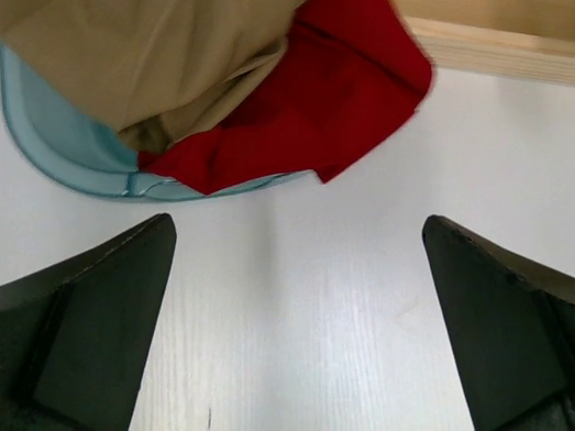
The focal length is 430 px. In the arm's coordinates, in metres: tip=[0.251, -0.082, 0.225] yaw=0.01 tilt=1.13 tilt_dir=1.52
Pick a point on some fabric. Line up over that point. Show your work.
Fabric: pixel (151, 10)
Spot straight below the gripper: (274, 259)
Offset right in the picture: about -0.081 m
Offset up in the picture: about 0.131 m
Picture right, in the arm's axes = (cos(yaw), sin(yaw)) = (cos(0.01), sin(0.01)) = (1.000, 0.010)
Picture up, in the arm's axes = (-sin(yaw), cos(yaw)) = (-0.010, 1.000)
Move = offset right * picture right + offset up * picture up = -0.081 * (1.000, 0.010) + 0.131 * (-0.010, 1.000) = (-0.082, 0.130) m
New position = tip + move = (0.251, -0.082) + (-0.082, 0.130) = (0.169, 0.048) m
Length of the move = sqrt((-0.082)^2 + 0.130^2) = 0.154 m
Already lined up (within 0.02 m)? 0.154 >= 0.02, so no
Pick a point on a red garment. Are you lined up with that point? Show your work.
Red garment: pixel (352, 78)
Spot straight below the gripper: (274, 259)
Offset right in the picture: about 0.046 m
Offset up in the picture: about 0.120 m
Picture right, in the arm's axes = (cos(yaw), sin(yaw)) = (cos(0.01), sin(0.01)) = (1.000, 0.010)
Picture up, in the arm's axes = (-sin(yaw), cos(yaw)) = (-0.010, 1.000)
Move = offset right * picture right + offset up * picture up = 0.046 * (1.000, 0.010) + 0.120 * (-0.010, 1.000) = (0.045, 0.120) m
New position = tip + move = (0.251, -0.082) + (0.045, 0.120) = (0.296, 0.038) m
Length of the move = sqrt(0.045^2 + 0.120^2) = 0.128 m
Lined up (within 0.02 m)? 0.128 >= 0.02, so no
